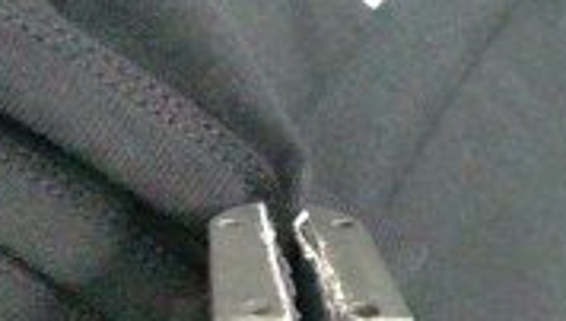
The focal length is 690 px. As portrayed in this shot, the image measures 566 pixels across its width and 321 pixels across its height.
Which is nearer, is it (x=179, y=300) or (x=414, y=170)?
(x=179, y=300)

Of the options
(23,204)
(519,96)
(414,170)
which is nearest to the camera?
(23,204)

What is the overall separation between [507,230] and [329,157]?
55mm

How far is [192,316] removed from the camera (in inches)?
3.38

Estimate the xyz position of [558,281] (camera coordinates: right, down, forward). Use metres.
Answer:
(0.064, 0.028, 0.165)

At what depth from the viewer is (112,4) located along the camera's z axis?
105mm

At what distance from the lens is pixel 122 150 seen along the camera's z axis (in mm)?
93

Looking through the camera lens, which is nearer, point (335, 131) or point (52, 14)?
point (52, 14)

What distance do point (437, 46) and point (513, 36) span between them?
3.7 centimetres

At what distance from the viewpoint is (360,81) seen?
0.15m

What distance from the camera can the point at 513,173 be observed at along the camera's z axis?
0.17 m

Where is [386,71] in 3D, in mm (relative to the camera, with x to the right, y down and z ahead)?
(21, -18, 151)

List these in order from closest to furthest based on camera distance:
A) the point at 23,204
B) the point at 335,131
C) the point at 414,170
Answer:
the point at 23,204, the point at 335,131, the point at 414,170

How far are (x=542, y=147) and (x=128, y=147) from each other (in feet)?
0.39

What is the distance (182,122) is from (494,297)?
9.0cm

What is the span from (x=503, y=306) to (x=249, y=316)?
9.7 cm

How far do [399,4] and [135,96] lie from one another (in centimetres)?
8.0

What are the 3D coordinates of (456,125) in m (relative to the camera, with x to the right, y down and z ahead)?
(0.040, -0.008, 0.166)

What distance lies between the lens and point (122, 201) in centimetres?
9.6

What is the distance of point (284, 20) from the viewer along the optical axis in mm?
137

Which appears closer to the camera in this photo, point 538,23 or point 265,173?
point 265,173

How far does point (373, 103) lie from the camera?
5.72 inches

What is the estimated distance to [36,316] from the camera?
87 mm
